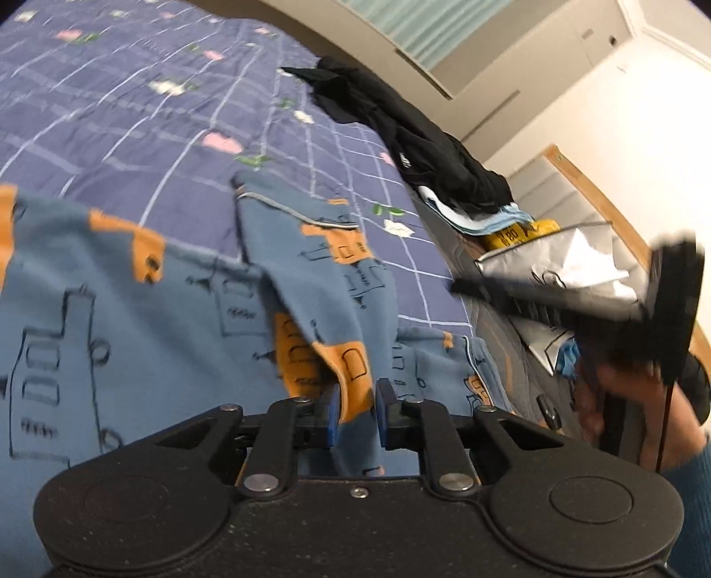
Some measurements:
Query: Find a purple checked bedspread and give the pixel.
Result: (133, 110)
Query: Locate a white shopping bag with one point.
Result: (572, 266)
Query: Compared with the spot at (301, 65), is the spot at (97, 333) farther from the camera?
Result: No
